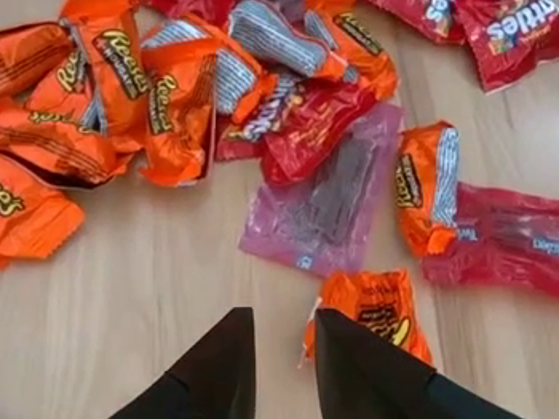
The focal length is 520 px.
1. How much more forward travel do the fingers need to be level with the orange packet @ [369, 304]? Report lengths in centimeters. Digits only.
11.8
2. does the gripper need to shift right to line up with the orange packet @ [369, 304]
yes
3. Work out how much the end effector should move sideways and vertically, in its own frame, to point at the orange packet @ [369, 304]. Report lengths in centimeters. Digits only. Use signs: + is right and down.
[4.7, 5.3]
